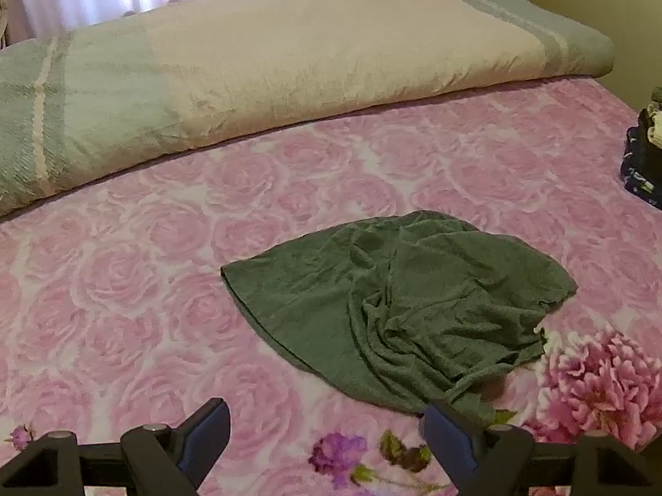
Query: If we cropped this photo down to only its left half, would the part of the pink floral bed cover @ (132, 279) still be in it?
Result: yes
Query: If this photo were printed and then turned round through a half circle, which side would the pink floral bed cover @ (132, 279) be on, right or left?
Result: right
